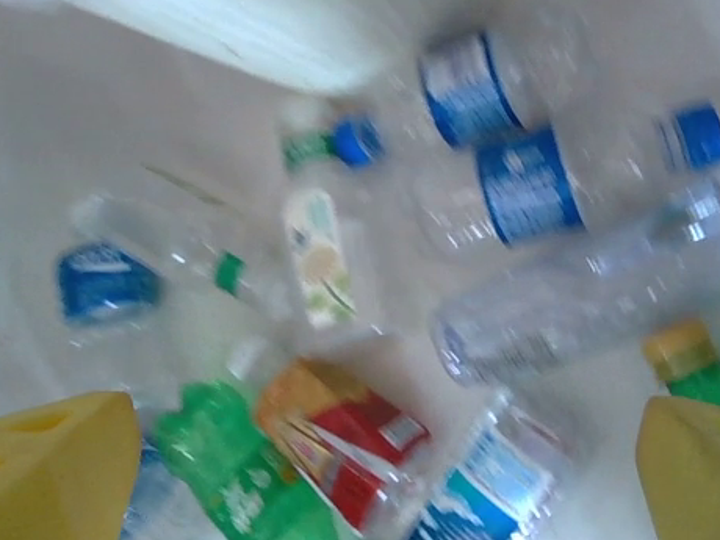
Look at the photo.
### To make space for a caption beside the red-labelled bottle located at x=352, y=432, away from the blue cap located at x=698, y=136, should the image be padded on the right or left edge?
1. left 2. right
1

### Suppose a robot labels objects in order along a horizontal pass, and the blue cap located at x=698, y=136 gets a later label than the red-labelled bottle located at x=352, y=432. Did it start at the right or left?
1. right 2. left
2

